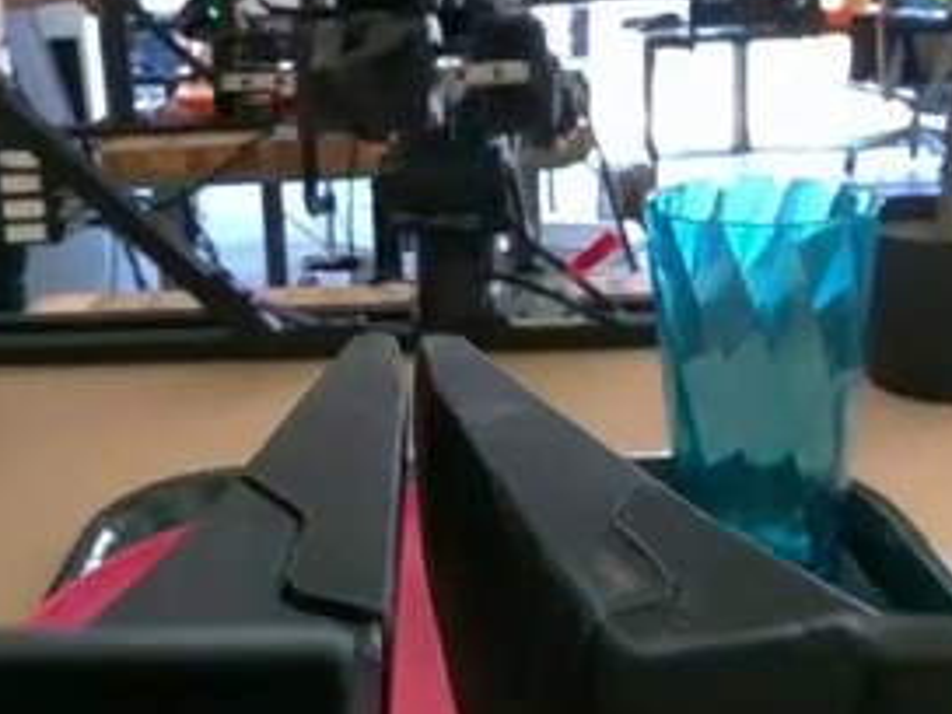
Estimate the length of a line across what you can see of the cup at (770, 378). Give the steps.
Actual size ≈ 7.5 cm
Edge pixels: (663, 378), (862, 378)
Size in the image = 862 - 663 = 199 px
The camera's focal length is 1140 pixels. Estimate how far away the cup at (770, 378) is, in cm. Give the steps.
Distance from the camera = focal length × actual size / size in the image = 1140 × 7.5 / 199 = 43.0 cm
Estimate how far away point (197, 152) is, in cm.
204.5
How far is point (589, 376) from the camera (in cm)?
74.9
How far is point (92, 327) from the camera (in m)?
0.89
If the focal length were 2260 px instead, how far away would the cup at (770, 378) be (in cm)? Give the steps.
Distance from the camera = focal length × actual size / size in the image = 2260 × 7.5 / 199 = 85.2 cm
